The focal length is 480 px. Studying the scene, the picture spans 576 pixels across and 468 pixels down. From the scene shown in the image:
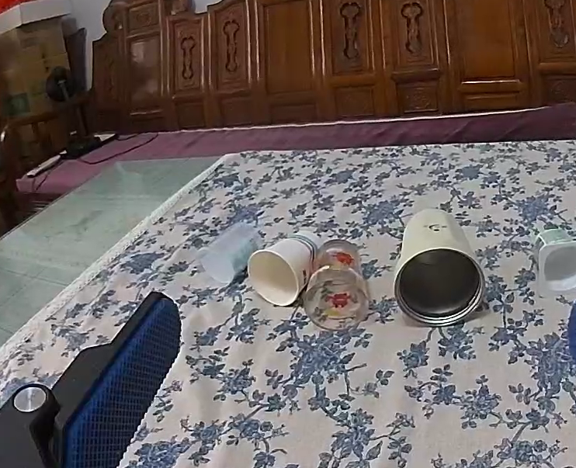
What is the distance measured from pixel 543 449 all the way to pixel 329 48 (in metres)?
1.520

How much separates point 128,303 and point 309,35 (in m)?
1.294

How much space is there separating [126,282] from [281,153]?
495 millimetres

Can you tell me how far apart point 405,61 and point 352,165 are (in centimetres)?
77.9

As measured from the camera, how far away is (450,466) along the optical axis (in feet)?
1.060

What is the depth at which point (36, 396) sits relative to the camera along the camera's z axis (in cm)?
7.8

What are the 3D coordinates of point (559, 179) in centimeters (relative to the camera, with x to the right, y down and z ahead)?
(43.4, -7.9, 67.8)

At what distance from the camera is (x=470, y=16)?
1348 millimetres

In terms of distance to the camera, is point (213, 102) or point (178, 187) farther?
point (213, 102)

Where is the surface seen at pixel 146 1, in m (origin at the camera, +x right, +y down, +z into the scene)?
(-0.658, -0.978, 1.852)

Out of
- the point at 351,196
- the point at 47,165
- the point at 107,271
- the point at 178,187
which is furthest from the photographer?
the point at 47,165

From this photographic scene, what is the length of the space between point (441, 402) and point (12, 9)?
224.4cm

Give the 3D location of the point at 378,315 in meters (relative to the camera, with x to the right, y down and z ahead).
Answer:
(0.095, 0.089, 0.508)

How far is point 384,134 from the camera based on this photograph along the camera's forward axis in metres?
1.381

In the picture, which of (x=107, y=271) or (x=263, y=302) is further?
(x=107, y=271)

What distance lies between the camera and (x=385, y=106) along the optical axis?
5.061 ft

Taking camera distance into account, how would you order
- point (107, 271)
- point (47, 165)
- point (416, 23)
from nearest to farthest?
point (107, 271)
point (416, 23)
point (47, 165)

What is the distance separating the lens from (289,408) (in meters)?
0.420

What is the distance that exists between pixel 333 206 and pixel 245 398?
1.306 feet

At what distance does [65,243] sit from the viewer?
851 mm

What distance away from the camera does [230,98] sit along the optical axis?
179.1 cm

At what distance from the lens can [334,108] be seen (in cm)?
162.2
